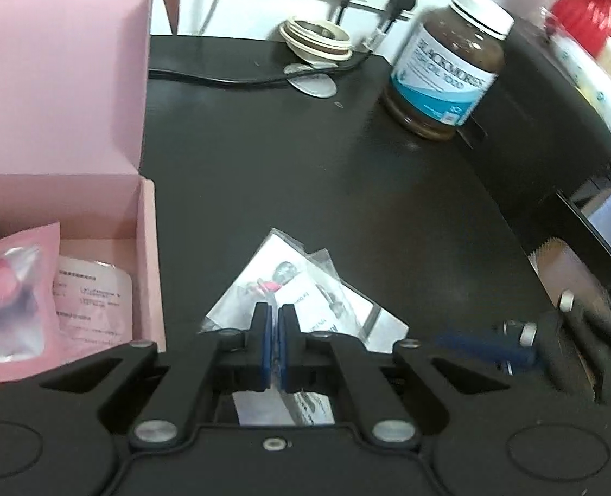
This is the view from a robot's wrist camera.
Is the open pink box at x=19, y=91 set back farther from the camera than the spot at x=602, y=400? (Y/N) Y
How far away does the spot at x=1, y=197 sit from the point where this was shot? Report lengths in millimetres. 172 millimetres
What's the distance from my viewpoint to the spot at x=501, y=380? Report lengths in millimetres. 77 millimetres
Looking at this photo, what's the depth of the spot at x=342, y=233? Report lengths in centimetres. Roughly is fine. 30 centimetres
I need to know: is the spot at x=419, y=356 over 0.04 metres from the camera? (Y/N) Y
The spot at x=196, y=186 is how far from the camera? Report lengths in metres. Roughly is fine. 0.28 metres
